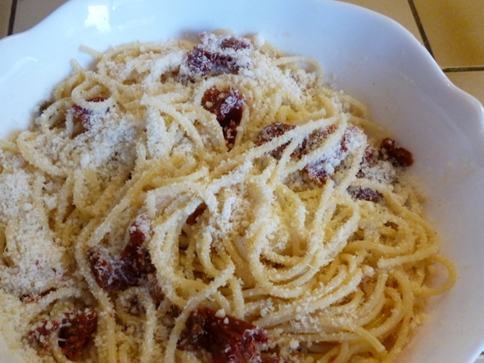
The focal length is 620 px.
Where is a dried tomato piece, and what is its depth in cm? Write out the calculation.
Location: (224, 339)
Edges: (186, 324), (260, 353)
Size in pixels = √((260 − 186)² + (353 − 324)²) = 79 px
Real size ≈ 3.1 cm
Depth = focal length × real size ÷ size in pixels = 620 × 3.1 ÷ 79 = 24.3 cm
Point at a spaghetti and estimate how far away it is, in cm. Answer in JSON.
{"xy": [206, 243], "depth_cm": 26.5}
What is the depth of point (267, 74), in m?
0.31
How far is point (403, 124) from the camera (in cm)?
30.6
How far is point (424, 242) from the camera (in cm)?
27.7
